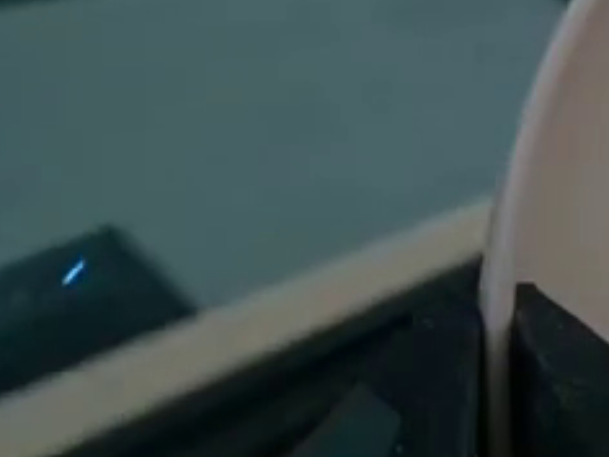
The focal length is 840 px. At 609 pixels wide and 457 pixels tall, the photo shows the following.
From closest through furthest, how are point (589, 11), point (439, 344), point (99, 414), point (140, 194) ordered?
point (439, 344), point (589, 11), point (99, 414), point (140, 194)

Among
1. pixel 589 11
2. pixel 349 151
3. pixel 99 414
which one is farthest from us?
pixel 349 151

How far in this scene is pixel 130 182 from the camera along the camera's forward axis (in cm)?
128.7

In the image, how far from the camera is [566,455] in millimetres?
70

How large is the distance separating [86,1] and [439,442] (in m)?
1.52

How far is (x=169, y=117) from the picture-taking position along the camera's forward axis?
1.37m

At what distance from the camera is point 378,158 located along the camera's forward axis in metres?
1.42

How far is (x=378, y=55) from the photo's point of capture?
156.5 cm

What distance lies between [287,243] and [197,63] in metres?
0.38

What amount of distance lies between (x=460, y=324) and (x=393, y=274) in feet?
0.45

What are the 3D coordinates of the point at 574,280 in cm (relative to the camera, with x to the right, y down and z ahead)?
(4.0, 0.8, 12.1)

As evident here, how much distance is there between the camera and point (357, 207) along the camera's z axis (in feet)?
4.43

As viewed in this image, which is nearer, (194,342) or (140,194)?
(194,342)

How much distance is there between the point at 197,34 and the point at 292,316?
4.398 ft

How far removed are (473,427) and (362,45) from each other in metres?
1.55

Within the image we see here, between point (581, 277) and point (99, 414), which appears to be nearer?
point (581, 277)

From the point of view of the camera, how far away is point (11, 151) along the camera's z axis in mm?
1277

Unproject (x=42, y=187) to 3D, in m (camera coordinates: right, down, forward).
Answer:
(-0.369, -0.061, 1.254)

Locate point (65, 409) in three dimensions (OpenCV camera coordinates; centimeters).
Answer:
(-5.0, 3.8, 18.9)

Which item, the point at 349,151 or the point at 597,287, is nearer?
the point at 597,287

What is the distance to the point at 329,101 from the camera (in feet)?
4.83

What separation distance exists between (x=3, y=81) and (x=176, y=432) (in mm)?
1264

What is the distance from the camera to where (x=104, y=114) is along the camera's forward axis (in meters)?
1.35
